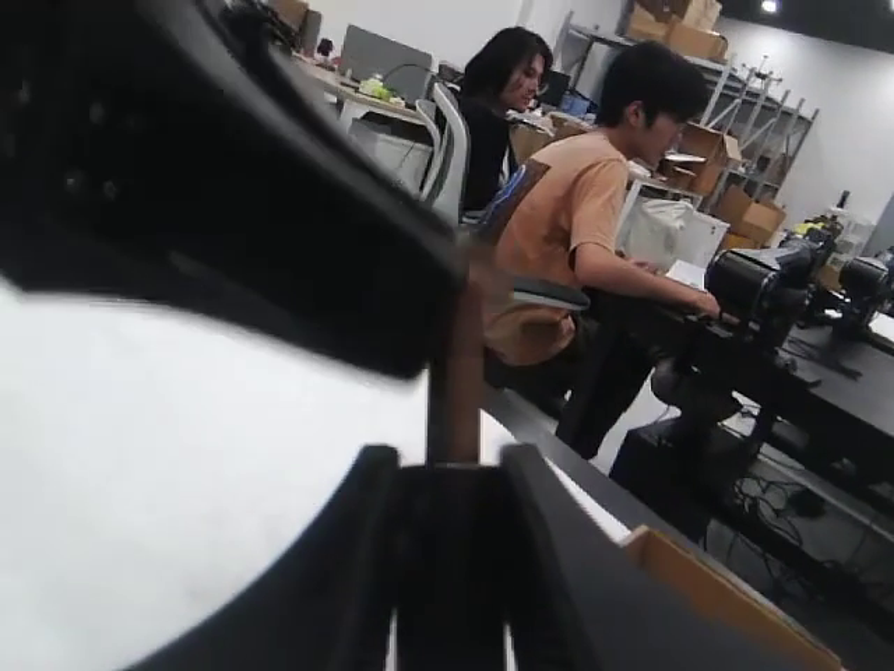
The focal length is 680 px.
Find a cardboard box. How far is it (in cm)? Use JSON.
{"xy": [752, 220], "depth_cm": 562.1}
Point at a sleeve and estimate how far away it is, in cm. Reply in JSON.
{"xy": [601, 188], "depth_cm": 150.0}
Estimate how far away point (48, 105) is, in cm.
11.3
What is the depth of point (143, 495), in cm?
44.0
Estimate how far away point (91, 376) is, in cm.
53.6
